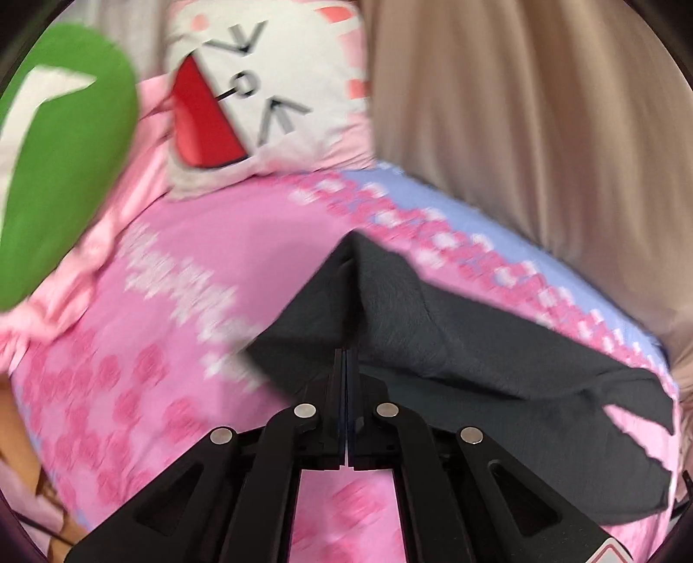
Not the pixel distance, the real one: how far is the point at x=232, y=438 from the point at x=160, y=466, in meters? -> 0.145 m
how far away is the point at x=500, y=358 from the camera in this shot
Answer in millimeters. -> 229 mm
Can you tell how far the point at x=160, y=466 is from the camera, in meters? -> 0.125 m
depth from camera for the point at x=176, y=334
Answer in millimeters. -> 195 mm
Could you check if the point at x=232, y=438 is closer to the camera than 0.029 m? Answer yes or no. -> no
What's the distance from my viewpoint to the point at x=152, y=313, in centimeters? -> 20.1 cm
